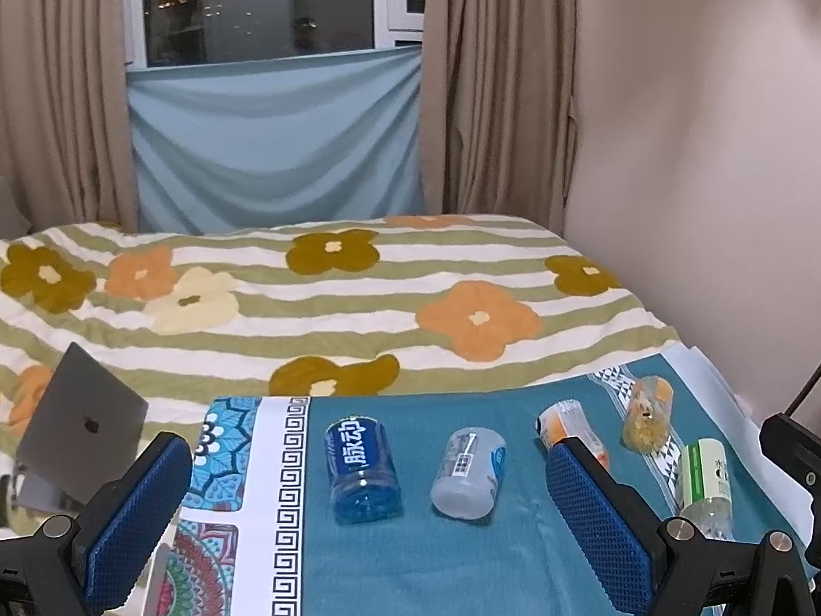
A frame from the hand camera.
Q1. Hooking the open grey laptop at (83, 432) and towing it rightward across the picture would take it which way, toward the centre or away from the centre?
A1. toward the centre

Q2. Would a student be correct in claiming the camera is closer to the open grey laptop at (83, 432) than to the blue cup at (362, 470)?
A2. no

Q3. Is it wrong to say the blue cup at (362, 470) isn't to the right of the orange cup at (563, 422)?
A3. no

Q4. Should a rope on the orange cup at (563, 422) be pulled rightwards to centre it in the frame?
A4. no

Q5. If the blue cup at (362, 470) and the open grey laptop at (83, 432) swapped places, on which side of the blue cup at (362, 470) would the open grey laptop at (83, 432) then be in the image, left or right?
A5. right

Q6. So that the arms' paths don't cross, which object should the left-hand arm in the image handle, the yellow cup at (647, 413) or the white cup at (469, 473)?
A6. the white cup

